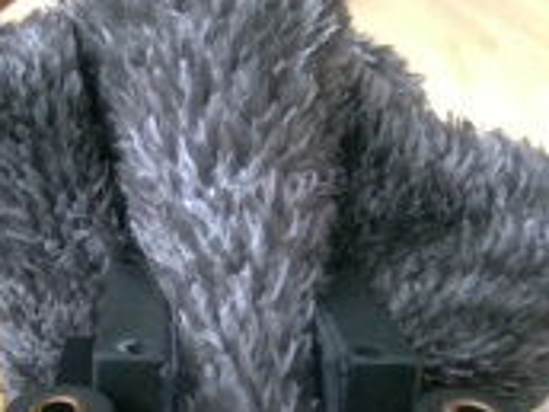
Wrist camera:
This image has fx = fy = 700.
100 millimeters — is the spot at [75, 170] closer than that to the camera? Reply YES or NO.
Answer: YES
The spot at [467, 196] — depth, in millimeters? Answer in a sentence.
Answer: Along the camera's viewing axis, the spot at [467, 196] is 94 millimeters out.
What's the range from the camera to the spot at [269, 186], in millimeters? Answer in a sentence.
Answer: The spot at [269, 186] is at a depth of 78 millimeters.
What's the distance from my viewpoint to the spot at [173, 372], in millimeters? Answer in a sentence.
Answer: In this image, the depth of the spot at [173, 372] is roughly 75 millimeters.
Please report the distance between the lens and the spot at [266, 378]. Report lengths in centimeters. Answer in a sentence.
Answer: The camera sees the spot at [266, 378] at a depth of 7.6 centimeters.
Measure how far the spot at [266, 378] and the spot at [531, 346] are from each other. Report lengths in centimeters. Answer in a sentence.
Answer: A straight line from the spot at [266, 378] to the spot at [531, 346] would be 4.2 centimeters long.
